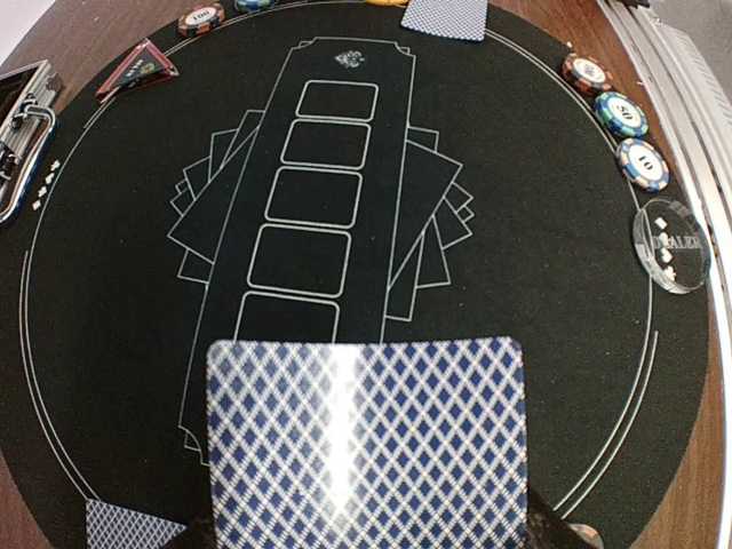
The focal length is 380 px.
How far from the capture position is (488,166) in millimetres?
200

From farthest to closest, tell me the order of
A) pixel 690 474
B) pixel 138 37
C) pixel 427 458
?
pixel 138 37, pixel 690 474, pixel 427 458

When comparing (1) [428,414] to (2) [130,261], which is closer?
(1) [428,414]

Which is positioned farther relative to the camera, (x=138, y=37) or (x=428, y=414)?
(x=138, y=37)

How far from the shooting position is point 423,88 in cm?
21.9

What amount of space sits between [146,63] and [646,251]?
1.186ft

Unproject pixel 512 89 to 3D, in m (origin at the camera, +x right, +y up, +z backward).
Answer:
(0.091, 0.130, -0.222)

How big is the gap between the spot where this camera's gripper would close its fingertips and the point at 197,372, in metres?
0.108

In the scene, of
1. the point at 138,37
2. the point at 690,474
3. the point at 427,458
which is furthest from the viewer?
the point at 138,37

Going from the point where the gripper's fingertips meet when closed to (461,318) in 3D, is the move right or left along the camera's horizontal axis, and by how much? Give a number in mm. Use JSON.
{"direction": "right", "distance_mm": 38}

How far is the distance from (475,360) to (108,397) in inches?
7.03

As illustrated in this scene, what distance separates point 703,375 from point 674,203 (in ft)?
0.357

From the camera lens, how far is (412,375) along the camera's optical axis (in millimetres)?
69

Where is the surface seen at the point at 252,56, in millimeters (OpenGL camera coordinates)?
(-88, 162, -230)

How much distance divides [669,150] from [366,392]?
0.293 m

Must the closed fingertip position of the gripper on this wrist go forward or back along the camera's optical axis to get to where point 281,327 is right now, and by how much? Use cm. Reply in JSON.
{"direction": "forward", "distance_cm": 7.6}

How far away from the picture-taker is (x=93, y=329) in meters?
0.165

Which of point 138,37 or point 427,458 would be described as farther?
point 138,37

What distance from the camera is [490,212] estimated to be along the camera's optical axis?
0.190 m

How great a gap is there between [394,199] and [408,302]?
0.054 meters

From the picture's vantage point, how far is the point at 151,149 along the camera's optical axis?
20.3cm

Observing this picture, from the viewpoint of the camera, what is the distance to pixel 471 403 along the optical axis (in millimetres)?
69

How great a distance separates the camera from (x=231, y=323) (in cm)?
16.9

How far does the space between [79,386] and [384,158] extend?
0.673ft

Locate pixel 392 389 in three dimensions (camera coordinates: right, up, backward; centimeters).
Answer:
(0.3, -1.9, -6.8)

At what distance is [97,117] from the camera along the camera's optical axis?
215 mm

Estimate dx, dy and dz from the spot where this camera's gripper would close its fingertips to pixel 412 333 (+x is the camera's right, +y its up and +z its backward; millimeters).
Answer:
(15, 32, -76)
